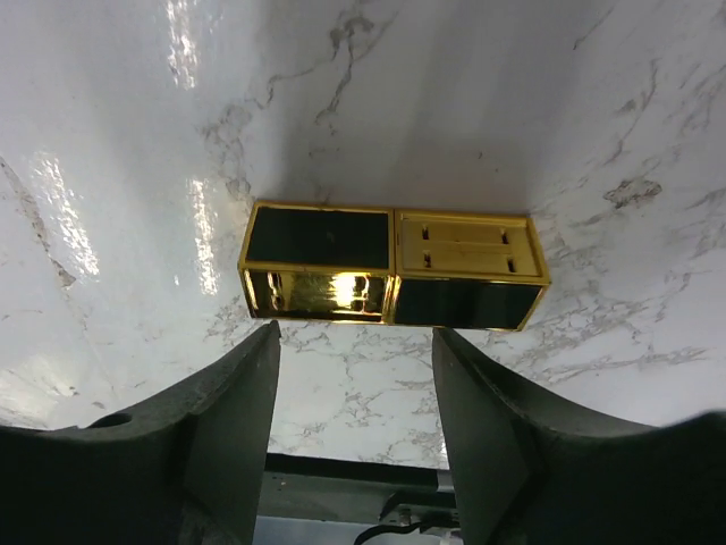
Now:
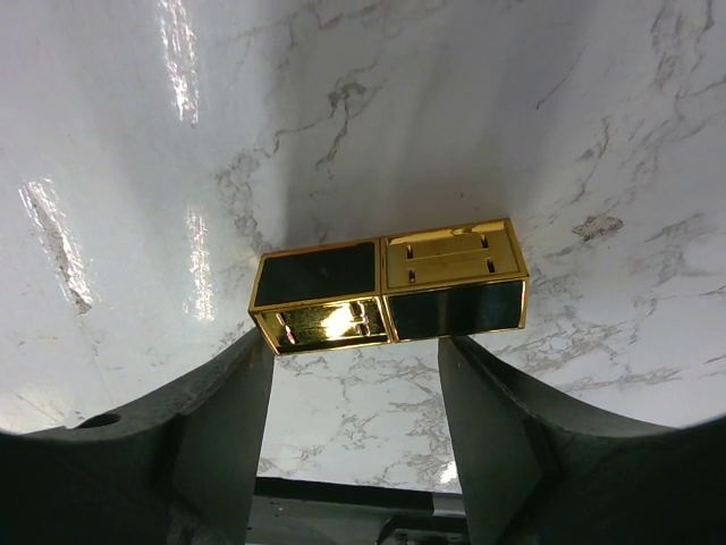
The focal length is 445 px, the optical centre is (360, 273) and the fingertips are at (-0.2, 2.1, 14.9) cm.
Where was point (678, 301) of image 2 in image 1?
[714, 276]
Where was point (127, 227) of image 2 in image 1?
[107, 191]
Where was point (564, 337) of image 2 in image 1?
[584, 314]
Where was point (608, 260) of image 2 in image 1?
[641, 230]
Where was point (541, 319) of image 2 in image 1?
[561, 295]
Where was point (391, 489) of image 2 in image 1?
[396, 466]
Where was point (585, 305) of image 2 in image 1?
[611, 280]
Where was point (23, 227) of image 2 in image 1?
out of view
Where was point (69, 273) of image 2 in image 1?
[49, 241]
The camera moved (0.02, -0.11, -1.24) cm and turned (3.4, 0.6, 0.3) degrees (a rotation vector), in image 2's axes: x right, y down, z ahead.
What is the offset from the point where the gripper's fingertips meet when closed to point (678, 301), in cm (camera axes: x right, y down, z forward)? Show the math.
Same point in image 1: (714, 276)
Lens distortion: small
Corrected for the turn = (714, 276) rotated by (-3.4, -0.6, -0.3) degrees = (707, 300)
Shift in x = 707 − 678 = 29 px
Pixels from centre = 707 − 360 = 347 px
Depth = (focal length × move right − pixels from centre × move ahead) ÷ shift = (445 × 0.02 − 347 × (-1.24)) ÷ 29 = (8.9 − (-430.28)) ÷ 29 = 439.18 ÷ 29 = 15.1 cm
Right of the camera = (x − centre x) × depth ÷ focal length = (678 − 360) × 15.1 ÷ 445 = 10.8 cm
Down from the camera = (y − centre y) × depth ÷ focal length = (301 − 273) × 15.1 ÷ 445 = 1.0 cm
Offset = (right, down, depth) − fingertips = (10.8, 1.0, 15.1) − (-0.2, 2.1, 14.9) = (11.0, -1.1, 0.2) cm
Between the fingers? no
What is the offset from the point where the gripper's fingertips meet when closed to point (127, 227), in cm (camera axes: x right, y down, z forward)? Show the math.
Same point in image 1: (107, 191)
Lens distortion: small
Corrected for the turn = (107, 191) rotated by (-3.4, -0.6, -0.3) degrees = (103, 219)
Shift in x = 103 − 127 = -24 px
Pixels from centre = 103 − 360 = -257 px
Depth = (focal length × move right − pixels from centre × move ahead) ÷ shift = (445 × 0.02 − (-257) × (-1.24)) ÷ (-24) = (8.9 − 318.68) ÷ (-24) = -309.78 ÷ (-24) = 12.9 cm
Right of the camera = (x − centre x) × depth ÷ focal length = (127 − 360) × 12.9 ÷ 445 = -6.8 cm
Down from the camera = (y − centre y) × depth ÷ focal length = (227 − 273) × 12.9 ÷ 445 = -1.3 cm
Offset = (right, down, depth) − fingertips = (-6.8, -1.3, 12.9) − (-0.2, 2.1, 14.9) = (-6.6, -3.4, -2.0) cm
Between the fingers? no
